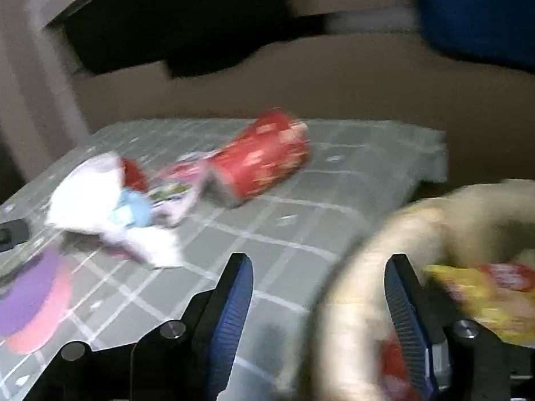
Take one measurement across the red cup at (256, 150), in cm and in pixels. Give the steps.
Real span ≈ 5.7 cm
Edges: (242, 131), (278, 181)
Span in pixels = sqrt((278 - 242)^2 + (181 - 131)^2) = 62 px
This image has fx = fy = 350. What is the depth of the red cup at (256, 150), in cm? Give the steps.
Depth = focal length * real span / span in pixels = 350 * 5.7 / 62 = 32.2 cm
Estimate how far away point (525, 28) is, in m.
0.269
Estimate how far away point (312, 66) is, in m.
0.420
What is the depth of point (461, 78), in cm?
34.0
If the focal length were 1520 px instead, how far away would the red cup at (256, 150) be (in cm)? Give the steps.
Depth = focal length * real span / span in pixels = 1520 * 5.7 / 62 = 139.7 cm
